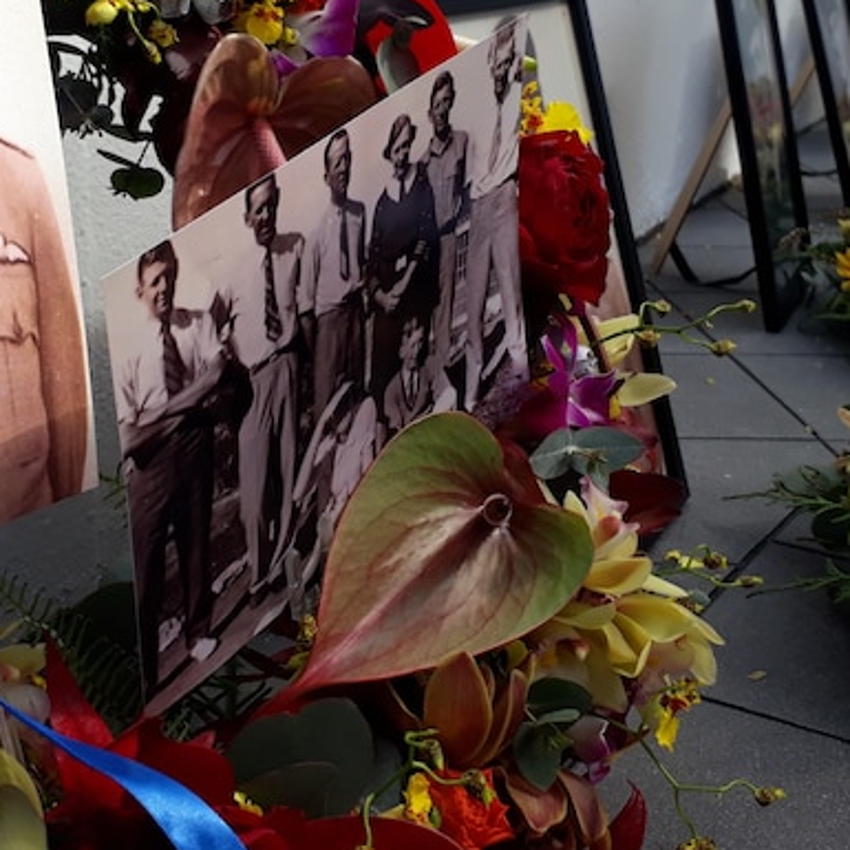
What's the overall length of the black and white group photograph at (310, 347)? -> 181 mm
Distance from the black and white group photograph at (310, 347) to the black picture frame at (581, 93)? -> 583 mm
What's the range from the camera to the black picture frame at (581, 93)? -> 966 mm
